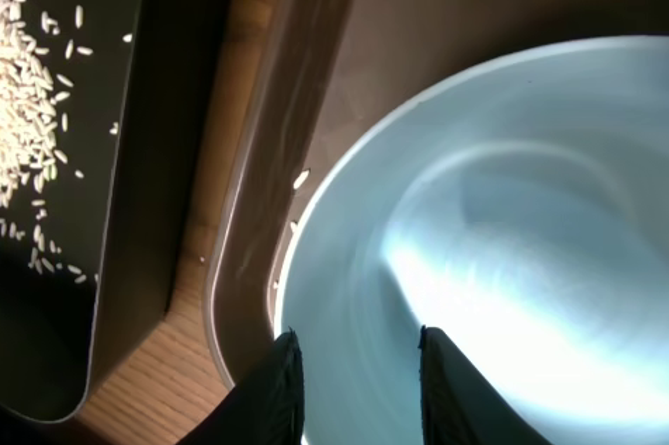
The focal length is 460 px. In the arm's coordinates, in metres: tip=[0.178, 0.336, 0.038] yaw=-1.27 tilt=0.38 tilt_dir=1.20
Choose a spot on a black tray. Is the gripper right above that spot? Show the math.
Black tray: pixel (26, 333)
Where the gripper would land: (396, 292)
Error right in the image ≈ -0.138 m
Error up in the image ≈ -0.029 m
Image right, in the arm's axes = (cos(yaw), sin(yaw)) = (cos(-1.27), sin(-1.27)) = (0.296, -0.955)
Image up, in the arm's axes = (-sin(yaw), cos(yaw)) = (0.955, 0.296)
Move = error right * image right + error up * image up = -0.138 * (0.296, -0.955) + (-0.029) * (0.955, 0.296) = (-0.069, 0.123) m
New position = tip + move = (0.178, 0.336) + (-0.069, 0.123) = (0.109, 0.459) m
Distance to move = sqrt((-0.069)^2 + 0.123^2) = 0.141 m
Lined up (within 0.02 m)? 0.141 >= 0.02, so no
